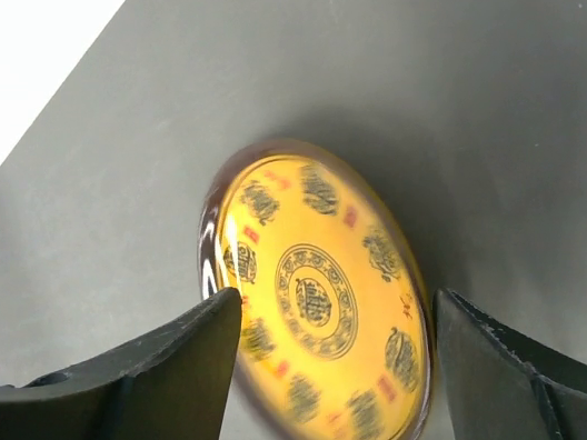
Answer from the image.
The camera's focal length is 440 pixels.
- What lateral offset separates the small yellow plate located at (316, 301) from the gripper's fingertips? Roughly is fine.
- 1 cm left.
